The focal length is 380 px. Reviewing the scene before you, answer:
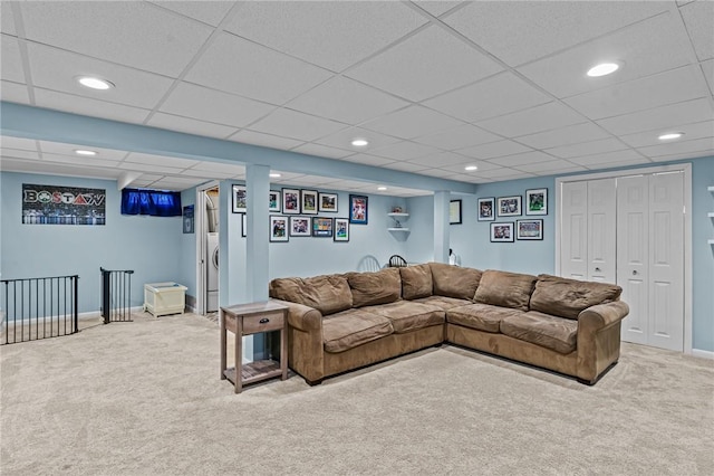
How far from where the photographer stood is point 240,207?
18.7ft

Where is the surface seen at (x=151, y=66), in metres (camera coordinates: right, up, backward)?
(-1.10, 0.91, -2.02)

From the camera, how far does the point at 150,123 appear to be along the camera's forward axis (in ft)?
9.93

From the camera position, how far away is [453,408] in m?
2.98

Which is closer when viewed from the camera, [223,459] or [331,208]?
[223,459]

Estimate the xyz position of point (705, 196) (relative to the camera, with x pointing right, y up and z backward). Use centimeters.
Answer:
(394, 47, -428)

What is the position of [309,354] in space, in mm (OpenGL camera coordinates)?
(-426, -1048, -3402)

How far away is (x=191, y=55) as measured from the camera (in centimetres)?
190

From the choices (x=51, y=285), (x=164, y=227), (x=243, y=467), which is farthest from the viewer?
(x=164, y=227)

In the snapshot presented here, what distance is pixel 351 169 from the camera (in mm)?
4672

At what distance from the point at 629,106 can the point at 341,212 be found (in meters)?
5.06

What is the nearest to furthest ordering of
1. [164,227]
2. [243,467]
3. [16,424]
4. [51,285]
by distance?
[243,467], [16,424], [51,285], [164,227]

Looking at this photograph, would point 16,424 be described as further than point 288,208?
No

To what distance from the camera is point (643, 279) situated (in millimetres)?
4754

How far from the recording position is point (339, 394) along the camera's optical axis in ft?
10.5

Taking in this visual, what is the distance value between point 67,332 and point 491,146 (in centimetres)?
601

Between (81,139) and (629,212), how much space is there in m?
5.94

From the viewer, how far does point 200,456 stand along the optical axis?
2.32 metres

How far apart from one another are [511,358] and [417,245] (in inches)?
165

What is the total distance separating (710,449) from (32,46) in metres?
4.45

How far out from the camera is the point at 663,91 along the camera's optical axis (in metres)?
2.35

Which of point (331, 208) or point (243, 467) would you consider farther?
point (331, 208)

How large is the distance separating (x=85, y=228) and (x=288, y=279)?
4.34 m
